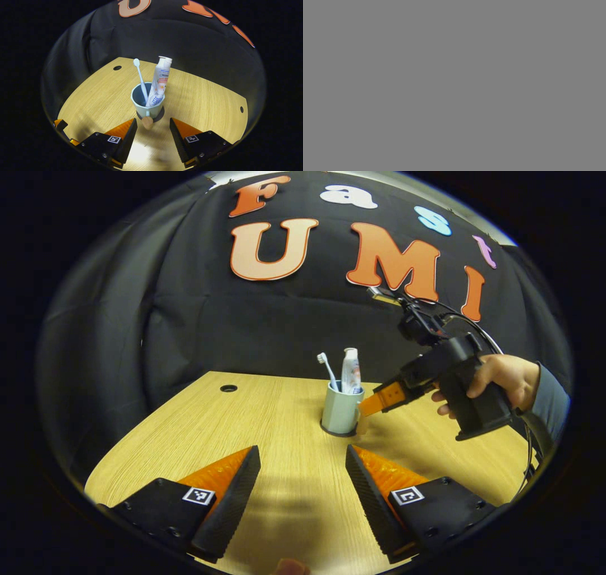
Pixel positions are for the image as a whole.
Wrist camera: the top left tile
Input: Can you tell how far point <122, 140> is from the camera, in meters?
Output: 0.064
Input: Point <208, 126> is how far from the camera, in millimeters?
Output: 193
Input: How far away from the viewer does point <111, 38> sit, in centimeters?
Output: 43.1
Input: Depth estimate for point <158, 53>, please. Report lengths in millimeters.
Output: 380
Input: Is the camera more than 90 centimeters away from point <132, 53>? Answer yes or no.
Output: no
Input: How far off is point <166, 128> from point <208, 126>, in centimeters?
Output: 17.4
